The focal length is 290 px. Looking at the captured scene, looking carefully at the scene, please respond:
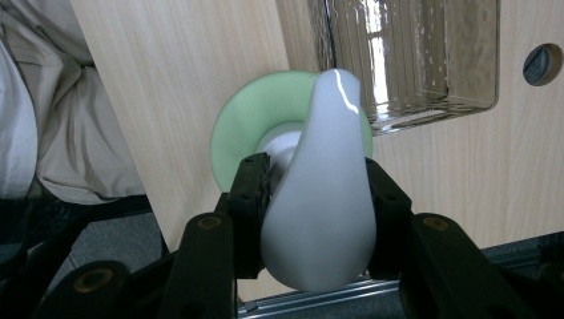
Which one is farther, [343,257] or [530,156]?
[530,156]

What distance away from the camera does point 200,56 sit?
32.4 cm

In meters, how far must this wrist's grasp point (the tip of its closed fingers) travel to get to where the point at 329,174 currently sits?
0.037

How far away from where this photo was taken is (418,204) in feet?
1.299

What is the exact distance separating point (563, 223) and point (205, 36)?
0.557 m

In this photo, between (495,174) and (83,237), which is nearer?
(495,174)

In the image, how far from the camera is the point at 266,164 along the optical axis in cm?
12.0

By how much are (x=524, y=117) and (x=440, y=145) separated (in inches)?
4.40

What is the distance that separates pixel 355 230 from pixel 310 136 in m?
0.028

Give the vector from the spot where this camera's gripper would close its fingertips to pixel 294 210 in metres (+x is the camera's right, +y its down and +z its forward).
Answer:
(-0.005, 0.007, -0.034)

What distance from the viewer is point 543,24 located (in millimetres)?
335

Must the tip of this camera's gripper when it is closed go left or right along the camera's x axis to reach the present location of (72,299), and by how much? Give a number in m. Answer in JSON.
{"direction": "left", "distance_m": 0.046}

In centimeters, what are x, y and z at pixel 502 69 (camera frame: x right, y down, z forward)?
(26.7, -10.8, 34.7)

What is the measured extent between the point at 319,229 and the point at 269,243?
0.015 meters

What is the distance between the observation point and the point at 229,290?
0.168 feet

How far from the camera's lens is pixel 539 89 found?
14.10 inches

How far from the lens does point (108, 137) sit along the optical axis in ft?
1.279

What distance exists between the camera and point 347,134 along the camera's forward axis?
74mm

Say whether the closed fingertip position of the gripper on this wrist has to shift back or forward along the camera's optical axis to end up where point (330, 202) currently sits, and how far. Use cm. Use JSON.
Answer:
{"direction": "back", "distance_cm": 3.6}

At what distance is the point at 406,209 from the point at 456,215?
15.61 inches

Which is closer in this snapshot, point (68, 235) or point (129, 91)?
point (129, 91)

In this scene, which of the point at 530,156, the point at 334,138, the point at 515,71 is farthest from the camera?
the point at 530,156

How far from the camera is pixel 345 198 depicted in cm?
7.6

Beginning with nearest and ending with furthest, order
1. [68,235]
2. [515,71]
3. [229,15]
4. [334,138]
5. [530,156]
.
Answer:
[334,138] → [229,15] → [515,71] → [530,156] → [68,235]

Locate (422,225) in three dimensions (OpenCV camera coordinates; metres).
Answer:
(0.034, 0.016, 0.070)

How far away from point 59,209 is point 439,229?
21.63 inches

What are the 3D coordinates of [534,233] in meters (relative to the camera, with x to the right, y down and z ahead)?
(0.371, 0.109, 0.422)
